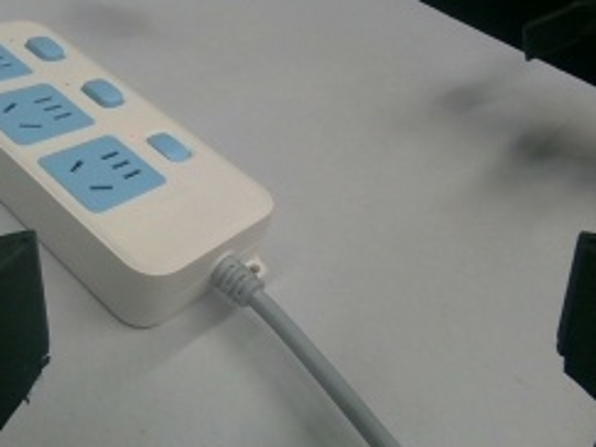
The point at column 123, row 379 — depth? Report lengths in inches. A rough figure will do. Approximately 6 inches.
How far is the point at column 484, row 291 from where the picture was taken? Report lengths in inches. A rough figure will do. Maybe 10 inches.
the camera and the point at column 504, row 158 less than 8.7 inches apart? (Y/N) N
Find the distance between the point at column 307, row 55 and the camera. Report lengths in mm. Roughly 398 millimeters from the viewpoint.
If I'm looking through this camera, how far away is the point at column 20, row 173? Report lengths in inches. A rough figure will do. The camera is 7 inches from the point at column 20, row 173.
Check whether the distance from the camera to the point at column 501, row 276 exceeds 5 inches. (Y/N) Y
